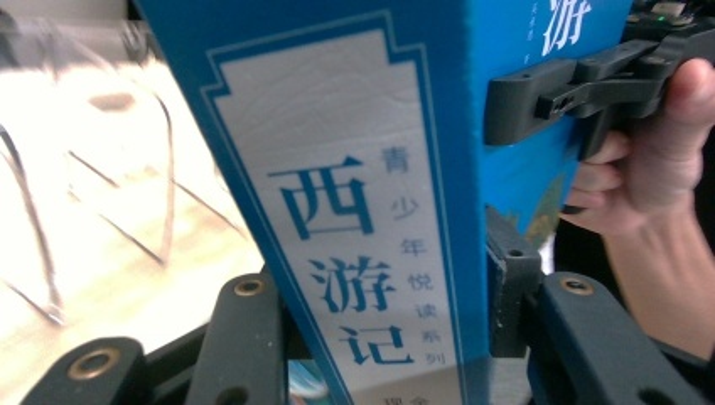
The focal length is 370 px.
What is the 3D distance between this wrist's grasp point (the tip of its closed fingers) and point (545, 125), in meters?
0.07

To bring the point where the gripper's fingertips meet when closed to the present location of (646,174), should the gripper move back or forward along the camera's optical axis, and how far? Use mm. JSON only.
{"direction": "forward", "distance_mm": 74}

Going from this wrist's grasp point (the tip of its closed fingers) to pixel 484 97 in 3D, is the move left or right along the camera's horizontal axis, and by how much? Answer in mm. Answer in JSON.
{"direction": "right", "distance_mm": 31}

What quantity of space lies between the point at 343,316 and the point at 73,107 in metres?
0.47

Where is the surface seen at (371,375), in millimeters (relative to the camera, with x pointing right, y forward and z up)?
(3, 76, -36)

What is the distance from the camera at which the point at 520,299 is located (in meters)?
0.07

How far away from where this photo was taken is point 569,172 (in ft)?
0.62

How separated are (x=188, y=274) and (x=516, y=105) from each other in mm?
284

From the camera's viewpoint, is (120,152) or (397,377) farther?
(120,152)

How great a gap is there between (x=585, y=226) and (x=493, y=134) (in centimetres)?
15.2

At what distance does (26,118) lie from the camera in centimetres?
36.5

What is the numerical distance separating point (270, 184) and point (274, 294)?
29 millimetres

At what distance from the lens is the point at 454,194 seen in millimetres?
52

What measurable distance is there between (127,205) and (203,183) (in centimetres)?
8.1

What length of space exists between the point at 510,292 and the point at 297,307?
0.135ft

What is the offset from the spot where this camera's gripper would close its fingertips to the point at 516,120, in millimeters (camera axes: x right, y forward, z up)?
(42, 6, 33)

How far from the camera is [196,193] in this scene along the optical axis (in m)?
0.38

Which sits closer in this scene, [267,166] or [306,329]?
[267,166]

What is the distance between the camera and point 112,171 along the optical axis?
0.36 metres

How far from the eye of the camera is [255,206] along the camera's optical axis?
0.182 feet

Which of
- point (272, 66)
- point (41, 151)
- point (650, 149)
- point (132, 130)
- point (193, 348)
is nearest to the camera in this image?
point (272, 66)

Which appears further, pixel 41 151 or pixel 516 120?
pixel 41 151

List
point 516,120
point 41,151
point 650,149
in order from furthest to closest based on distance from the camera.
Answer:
point 41,151 > point 650,149 > point 516,120

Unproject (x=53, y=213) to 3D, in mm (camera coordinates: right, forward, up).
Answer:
(-250, 299, -10)

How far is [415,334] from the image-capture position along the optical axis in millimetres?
69

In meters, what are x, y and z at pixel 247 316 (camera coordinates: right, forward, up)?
(-0.020, 0.066, -0.021)

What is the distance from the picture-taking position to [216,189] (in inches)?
15.69
